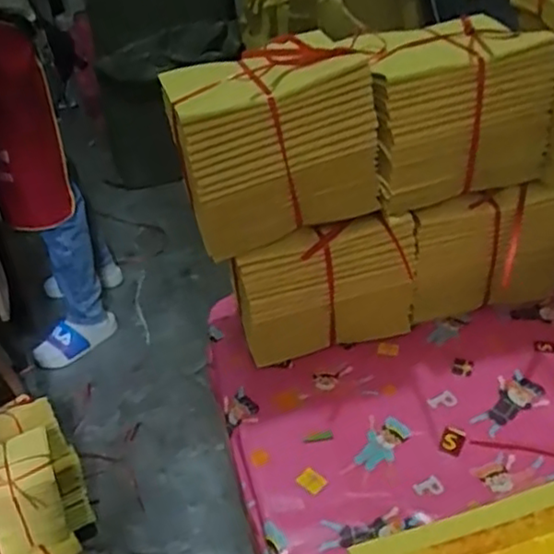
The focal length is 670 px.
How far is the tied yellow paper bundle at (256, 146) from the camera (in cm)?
59.5
